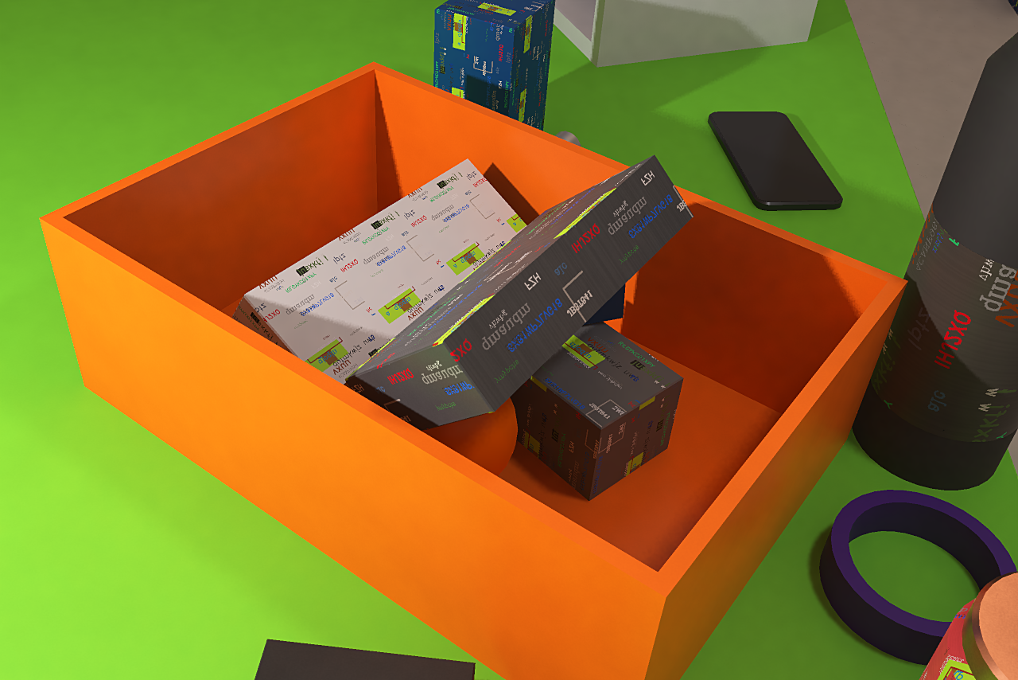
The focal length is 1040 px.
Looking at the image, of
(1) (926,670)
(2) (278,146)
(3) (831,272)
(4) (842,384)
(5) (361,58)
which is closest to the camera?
(1) (926,670)

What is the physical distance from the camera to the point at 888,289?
1.786 feet

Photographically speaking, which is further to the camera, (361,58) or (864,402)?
(361,58)

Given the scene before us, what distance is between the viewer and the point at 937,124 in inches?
96.58

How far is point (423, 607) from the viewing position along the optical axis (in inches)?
19.78

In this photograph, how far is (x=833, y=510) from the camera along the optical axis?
0.584m

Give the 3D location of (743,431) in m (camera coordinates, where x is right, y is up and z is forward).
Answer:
(0.141, -0.055, 0.624)

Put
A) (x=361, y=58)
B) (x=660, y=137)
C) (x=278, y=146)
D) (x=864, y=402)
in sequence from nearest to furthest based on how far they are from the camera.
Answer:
(x=864, y=402) → (x=278, y=146) → (x=660, y=137) → (x=361, y=58)

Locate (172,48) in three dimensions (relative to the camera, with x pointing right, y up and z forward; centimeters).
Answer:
(-31.7, 27.4, 97.6)

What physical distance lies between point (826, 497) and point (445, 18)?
43.9 cm

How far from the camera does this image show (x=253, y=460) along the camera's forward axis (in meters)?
0.535

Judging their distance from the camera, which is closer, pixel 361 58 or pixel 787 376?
pixel 787 376

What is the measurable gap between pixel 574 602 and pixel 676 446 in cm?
20.6

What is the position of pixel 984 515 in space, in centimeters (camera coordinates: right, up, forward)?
(27.0, -9.9, 58.8)

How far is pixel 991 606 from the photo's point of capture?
15.81 inches

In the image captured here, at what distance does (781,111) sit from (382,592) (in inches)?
24.98

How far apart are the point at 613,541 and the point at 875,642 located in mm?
139

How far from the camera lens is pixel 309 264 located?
0.569 m

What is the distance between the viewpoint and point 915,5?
3.030 metres

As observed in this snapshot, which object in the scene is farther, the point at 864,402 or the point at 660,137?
the point at 660,137

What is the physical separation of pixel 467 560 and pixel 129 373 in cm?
23.8

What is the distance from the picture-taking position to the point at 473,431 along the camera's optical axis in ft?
1.718

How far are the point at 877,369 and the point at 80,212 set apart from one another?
1.487 feet
